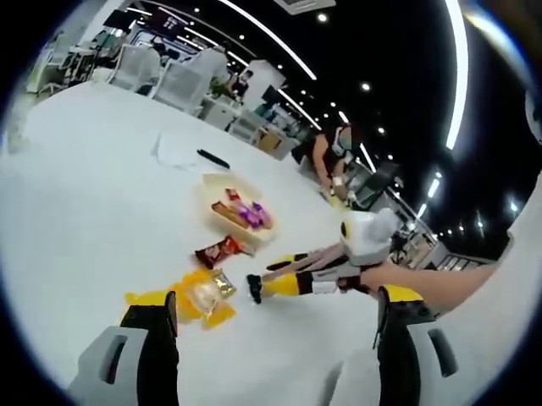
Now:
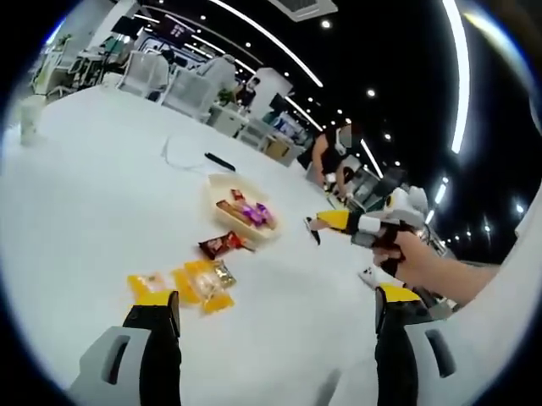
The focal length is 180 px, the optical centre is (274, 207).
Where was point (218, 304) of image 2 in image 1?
[220, 317]
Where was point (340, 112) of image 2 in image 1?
[333, 105]
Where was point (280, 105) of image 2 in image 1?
[273, 97]
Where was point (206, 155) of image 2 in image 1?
[198, 151]
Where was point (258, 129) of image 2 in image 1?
[251, 122]
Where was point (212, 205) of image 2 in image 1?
[208, 207]
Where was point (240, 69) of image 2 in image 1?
[233, 62]
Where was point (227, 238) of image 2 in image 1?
[224, 244]
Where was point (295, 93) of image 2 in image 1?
[288, 86]
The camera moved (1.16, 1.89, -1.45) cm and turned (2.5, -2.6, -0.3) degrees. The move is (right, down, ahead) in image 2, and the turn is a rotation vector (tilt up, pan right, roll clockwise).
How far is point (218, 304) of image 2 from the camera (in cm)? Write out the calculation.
In image 1: (220, 317)
Lens distortion: too large to triangulate
Depth by eye ≈ 19.4 cm
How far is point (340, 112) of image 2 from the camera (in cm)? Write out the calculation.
In image 1: (333, 105)
Lens distortion: too large to triangulate
Depth by eye ≈ 467.7 cm
